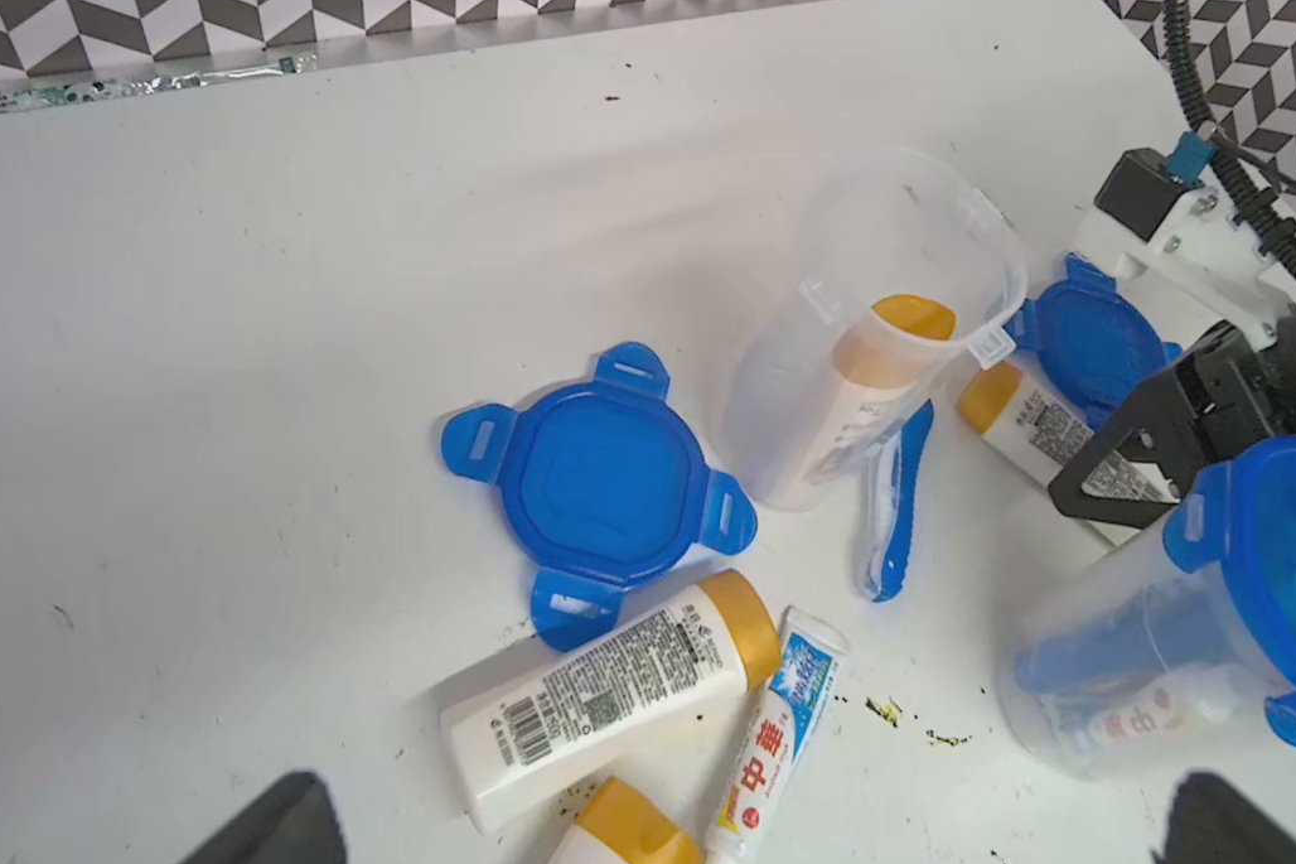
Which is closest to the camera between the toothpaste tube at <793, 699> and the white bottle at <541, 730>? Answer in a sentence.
Of the toothpaste tube at <793, 699> and the white bottle at <541, 730>, nearest the camera position is the white bottle.
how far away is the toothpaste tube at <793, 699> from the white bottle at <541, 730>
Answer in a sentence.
The real-world distance between the white bottle at <541, 730> and the toothpaste tube at <793, 699> is approximately 10.0 cm.
